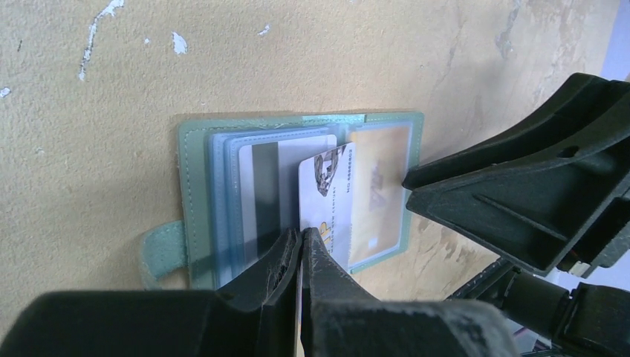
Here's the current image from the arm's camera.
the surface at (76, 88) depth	101 mm.
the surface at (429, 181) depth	208 mm.
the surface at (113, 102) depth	108 mm.
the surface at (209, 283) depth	145 mm.
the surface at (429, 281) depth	295 mm.
